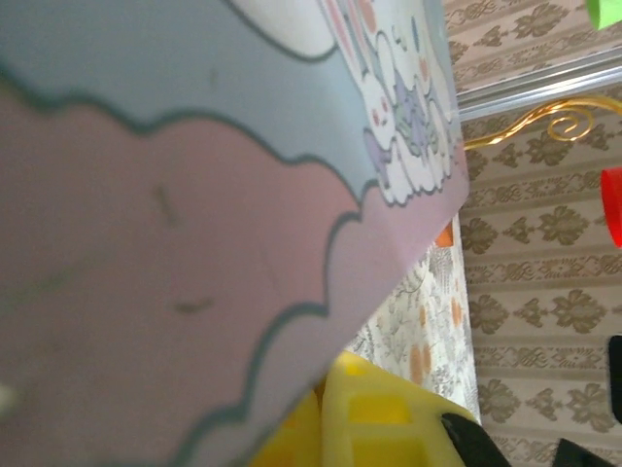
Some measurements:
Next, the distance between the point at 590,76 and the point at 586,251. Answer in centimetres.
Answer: 29.7
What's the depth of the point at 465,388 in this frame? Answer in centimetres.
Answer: 50.1
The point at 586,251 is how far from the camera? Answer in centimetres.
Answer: 60.8
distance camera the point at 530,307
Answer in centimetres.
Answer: 63.0
